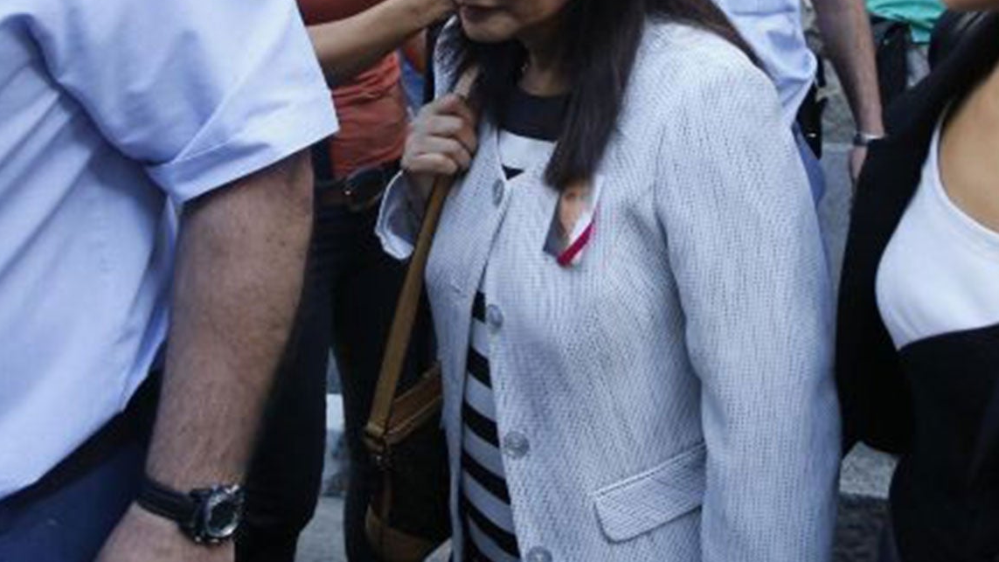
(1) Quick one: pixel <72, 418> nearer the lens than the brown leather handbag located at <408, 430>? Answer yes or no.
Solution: Yes.
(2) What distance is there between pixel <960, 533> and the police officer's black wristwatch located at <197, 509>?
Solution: 1.8 ft.
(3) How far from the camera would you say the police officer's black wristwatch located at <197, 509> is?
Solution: 5.1 ft.
